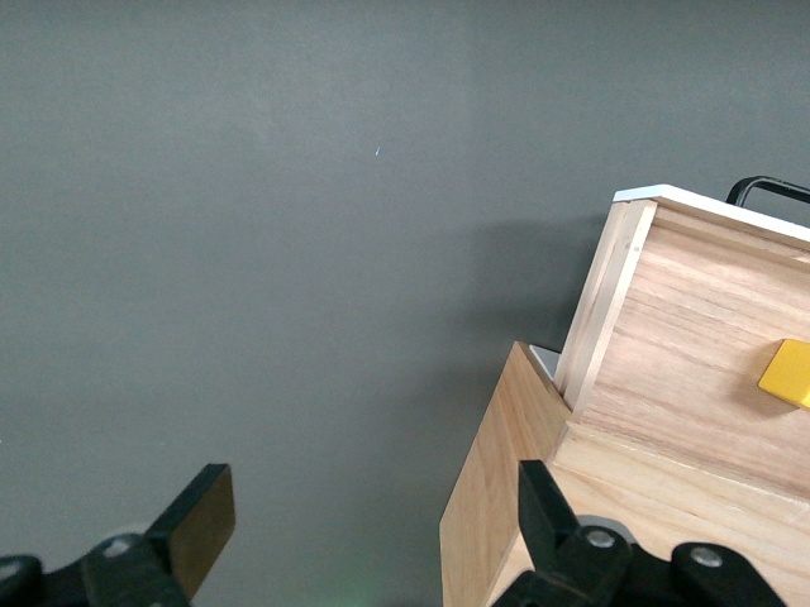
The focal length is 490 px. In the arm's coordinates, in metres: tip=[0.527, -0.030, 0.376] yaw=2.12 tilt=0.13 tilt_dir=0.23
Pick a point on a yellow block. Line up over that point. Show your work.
Yellow block: pixel (786, 378)
Where the gripper would land: (413, 291)
Offset right in the picture ≈ 0.317 m
Offset up in the picture ≈ -0.056 m
Picture right, in the arm's axes = (cos(yaw), sin(yaw)) = (cos(2.12), sin(2.12)) = (-0.522, 0.853)
Picture up, in the arm's axes = (-sin(yaw), cos(yaw)) = (-0.853, -0.522)
Move = offset right × picture right + offset up × picture up = 0.317 × (-0.522, 0.853) + (-0.056) × (-0.853, -0.522) = (-0.118, 0.300) m
New position = tip + move = (0.527, -0.030) + (-0.118, 0.300) = (0.409, 0.270) m
Length of the move = √((-0.118)² + 0.300²) = 0.322 m
Already lined up (within 0.02 m)? 0.322 ≥ 0.02, so no
